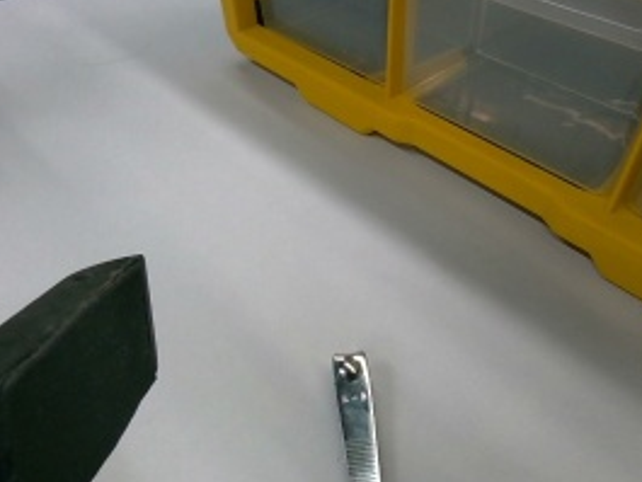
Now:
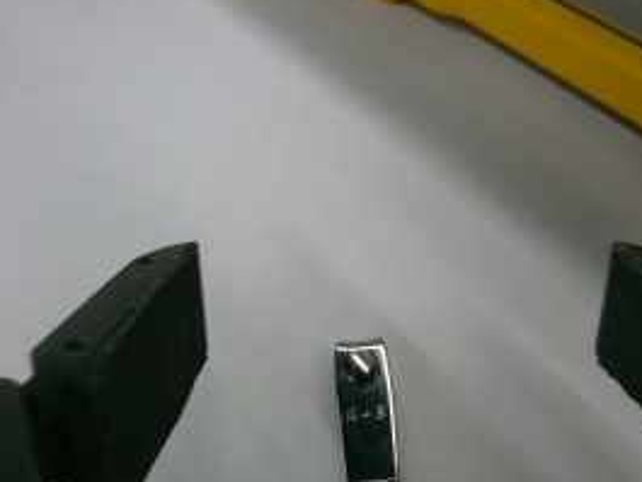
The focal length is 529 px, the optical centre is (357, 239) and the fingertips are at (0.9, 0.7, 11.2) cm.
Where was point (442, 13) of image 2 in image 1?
[401, 142]
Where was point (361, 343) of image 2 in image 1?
[349, 354]
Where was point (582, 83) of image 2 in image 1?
[494, 186]
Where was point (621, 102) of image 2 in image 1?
[520, 198]
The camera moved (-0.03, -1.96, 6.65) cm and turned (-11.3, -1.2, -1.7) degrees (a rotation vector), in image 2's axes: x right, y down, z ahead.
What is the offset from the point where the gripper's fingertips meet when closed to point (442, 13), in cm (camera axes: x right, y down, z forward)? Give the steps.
Same point in image 1: (401, 142)
Lens distortion: small
Without the rotation = (401, 142) rotated by (11.3, 1.2, 1.7) degrees = (420, 30)
Shift in x = 420 - 442 = -22 px
Pixels from centre = 420 - 357 = 63 px
Depth = (focal length * move right - pixels from centre * move ahead) / shift = (529 * (-0.03) - 63 * 6.65) / (-22) = (-15.87 - 418.95) / (-22) = -434.82 / (-22) = 19.8 cm
Right of the camera = (x - centre x) * depth / focal length = (442 - 357) * 19.8 / 529 = 3.2 cm
Down from the camera = (y - centre y) * depth / focal length = (13 - 239) * 19.8 / 529 = -8.5 cm
From the fingertips = (right, down, depth) - fingertips = (3.2, -8.5, 19.8) - (0.9, 0.7, 11.2) = (2.3, -9.2, 8.6) cm
Would closing now pinch that exact spot? no
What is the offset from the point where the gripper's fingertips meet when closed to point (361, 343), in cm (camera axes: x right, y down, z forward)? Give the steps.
Same point in image 1: (349, 354)
Lens distortion: small
Without the rotation = (349, 354) rotated by (11.3, 1.2, 1.7) degrees = (358, 248)
Shift in y = 248 - 343 = -95 px
Pixels from centre = 248 - 239 = 9 px
Depth = (focal length * move down - pixels from centre * move ahead) / shift = (529 * (-1.96) - 9 * 6.65) / (-95) = (-1036.84 - 59.85) / (-95) = -1096.69 / (-95) = 11.5 cm
Right of the camera = (x - centre x) * depth / focal length = (361 - 357) * 11.5 / 529 = 0.1 cm
Down from the camera = (y - centre y) * depth / focal length = (343 - 239) * 11.5 / 529 = 2.3 cm
From the fingertips = (right, down, depth) - fingertips = (0.1, 2.3, 11.5) - (0.9, 0.7, 11.2) = (-0.8, 1.6, 0.3) cm
Would closing now pinch that exact spot? maybe
